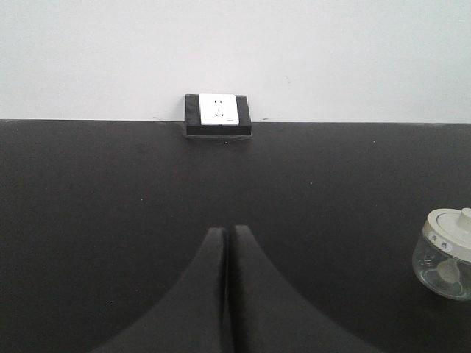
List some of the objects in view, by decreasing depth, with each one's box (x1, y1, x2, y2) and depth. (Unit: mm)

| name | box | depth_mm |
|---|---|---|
| black and white power socket | [185, 94, 252, 137] | 808 |
| glass jar with lid | [413, 208, 471, 301] | 398 |

